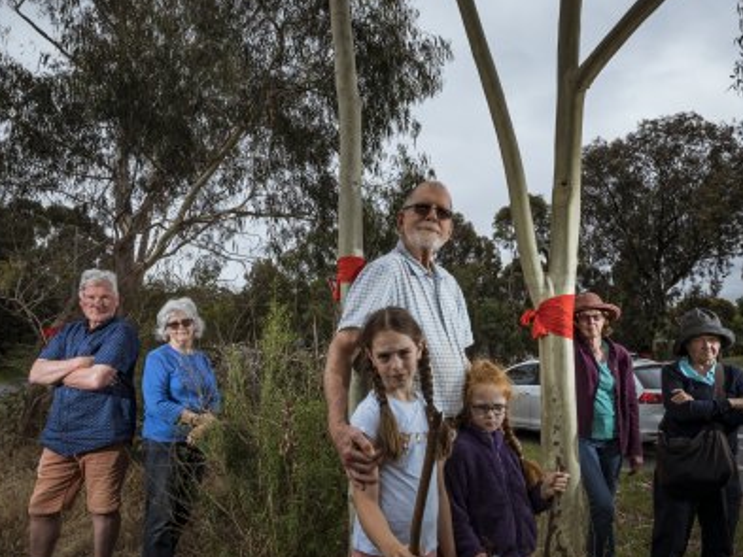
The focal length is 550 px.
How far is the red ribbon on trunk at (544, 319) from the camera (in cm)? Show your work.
Endpoints: (521, 316), (573, 316)
Physical span ≈ 27.9 cm
Span in the image = 573 − 521 = 52 px
Distance = focal length × physical span / span in the image = 550 × 27.9 / 52 = 295.1 cm
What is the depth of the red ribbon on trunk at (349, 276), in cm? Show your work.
Endpoints: (362, 256), (333, 299)
Physical span ≈ 22.4 cm
Span in the image = √((362 − 333)² + (299 − 256)²) = 52 px
Distance = focal length × physical span / span in the image = 550 × 22.4 / 52 = 236.9 cm
